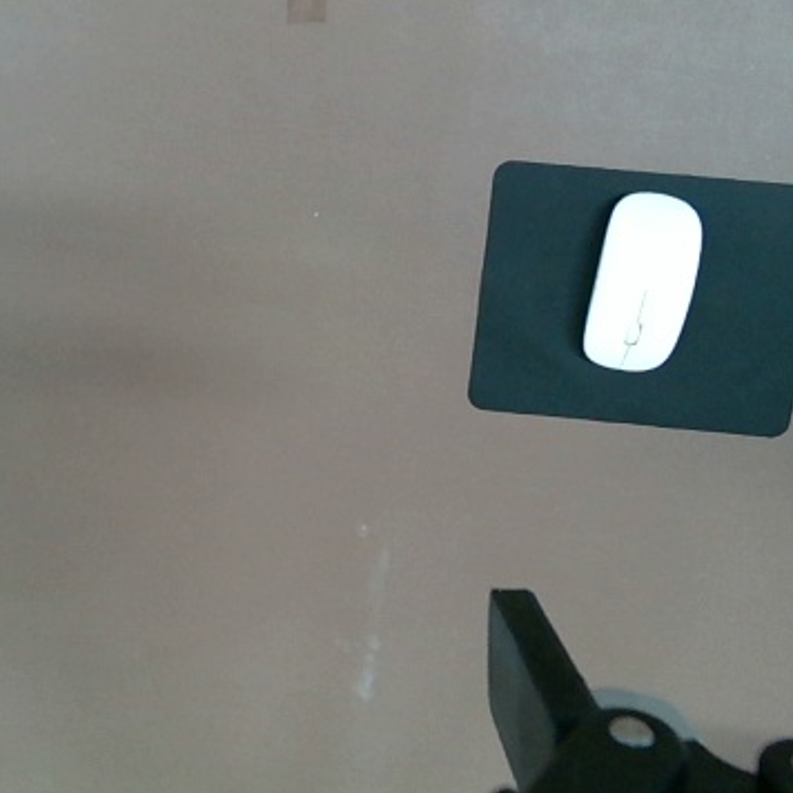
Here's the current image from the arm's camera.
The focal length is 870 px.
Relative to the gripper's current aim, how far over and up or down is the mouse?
Go 22.5 cm right and 3.0 cm up.

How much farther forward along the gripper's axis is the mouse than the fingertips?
Roughly 37.0 cm.

